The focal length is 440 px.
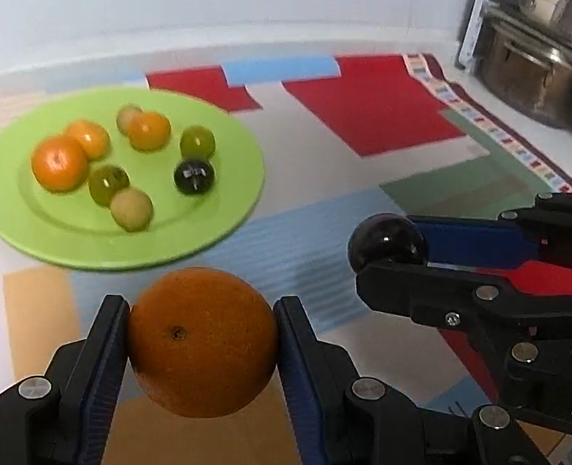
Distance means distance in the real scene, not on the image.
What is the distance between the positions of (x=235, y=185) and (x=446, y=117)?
1.051ft

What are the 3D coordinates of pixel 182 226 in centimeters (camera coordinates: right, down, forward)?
(-6.6, -0.4, 27.1)

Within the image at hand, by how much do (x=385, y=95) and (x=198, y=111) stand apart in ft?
0.817

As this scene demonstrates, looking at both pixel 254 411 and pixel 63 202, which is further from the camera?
pixel 63 202

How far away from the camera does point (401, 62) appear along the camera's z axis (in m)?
0.567

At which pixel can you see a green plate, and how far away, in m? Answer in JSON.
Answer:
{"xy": [235, 205], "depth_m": 0.289}

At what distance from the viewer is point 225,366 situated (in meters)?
0.100

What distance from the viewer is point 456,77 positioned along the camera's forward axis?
2.018ft

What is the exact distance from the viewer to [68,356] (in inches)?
3.44

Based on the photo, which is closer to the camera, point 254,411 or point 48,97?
point 254,411

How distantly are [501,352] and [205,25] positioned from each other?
1.434ft

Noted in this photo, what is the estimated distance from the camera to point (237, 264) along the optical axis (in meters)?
0.273

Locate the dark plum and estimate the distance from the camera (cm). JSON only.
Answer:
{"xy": [384, 244], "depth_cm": 15.3}

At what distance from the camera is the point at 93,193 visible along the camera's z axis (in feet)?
0.873

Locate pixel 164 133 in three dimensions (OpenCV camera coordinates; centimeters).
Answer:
(-9.5, -7.8, 32.8)

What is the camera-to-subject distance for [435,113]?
497 millimetres

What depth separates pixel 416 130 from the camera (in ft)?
1.489

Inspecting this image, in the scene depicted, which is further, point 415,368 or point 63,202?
point 63,202

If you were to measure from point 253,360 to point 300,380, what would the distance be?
0.050 ft
